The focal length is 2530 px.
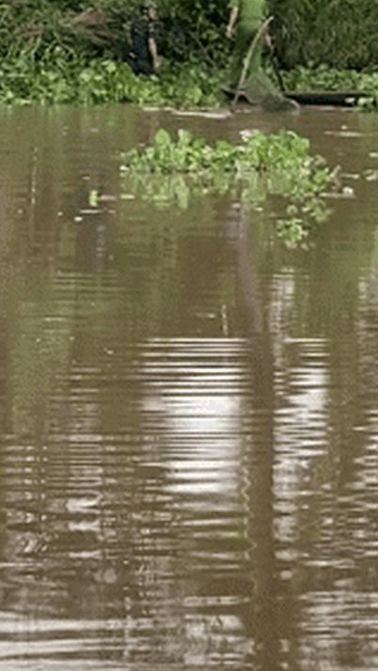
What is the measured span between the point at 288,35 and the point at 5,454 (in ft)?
76.8

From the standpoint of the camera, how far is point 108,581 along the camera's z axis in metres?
6.06

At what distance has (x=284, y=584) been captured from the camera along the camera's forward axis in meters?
6.06

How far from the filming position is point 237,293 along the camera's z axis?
450 inches

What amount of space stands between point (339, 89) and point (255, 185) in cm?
1158

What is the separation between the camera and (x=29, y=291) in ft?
37.4

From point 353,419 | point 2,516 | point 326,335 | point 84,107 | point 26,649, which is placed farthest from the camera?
point 84,107

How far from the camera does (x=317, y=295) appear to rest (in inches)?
451

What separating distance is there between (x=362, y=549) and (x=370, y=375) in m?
2.84

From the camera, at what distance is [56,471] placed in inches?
290

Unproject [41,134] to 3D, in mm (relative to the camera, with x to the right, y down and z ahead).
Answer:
(-1270, -1731, 21782)

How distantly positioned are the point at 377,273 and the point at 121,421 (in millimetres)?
4334

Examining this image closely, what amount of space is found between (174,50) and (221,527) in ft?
78.9

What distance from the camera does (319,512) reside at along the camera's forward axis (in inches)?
270

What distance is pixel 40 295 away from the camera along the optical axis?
11.3m

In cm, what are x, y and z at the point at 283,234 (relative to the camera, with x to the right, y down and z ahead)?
(52, -55, 1385)

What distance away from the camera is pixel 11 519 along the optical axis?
265 inches

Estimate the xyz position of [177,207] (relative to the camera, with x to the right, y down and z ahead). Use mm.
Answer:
(-72, -787, 15499)

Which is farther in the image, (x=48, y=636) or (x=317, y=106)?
(x=317, y=106)

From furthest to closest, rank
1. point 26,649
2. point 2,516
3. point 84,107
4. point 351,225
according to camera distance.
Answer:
point 84,107 → point 351,225 → point 2,516 → point 26,649

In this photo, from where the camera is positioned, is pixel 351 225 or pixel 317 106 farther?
pixel 317 106

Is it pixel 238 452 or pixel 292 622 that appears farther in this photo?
pixel 238 452

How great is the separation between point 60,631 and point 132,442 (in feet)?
7.24
